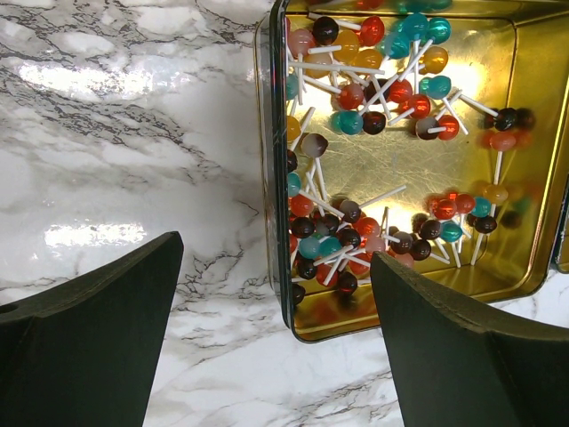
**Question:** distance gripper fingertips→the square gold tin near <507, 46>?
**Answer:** Approx. 0.205 metres.

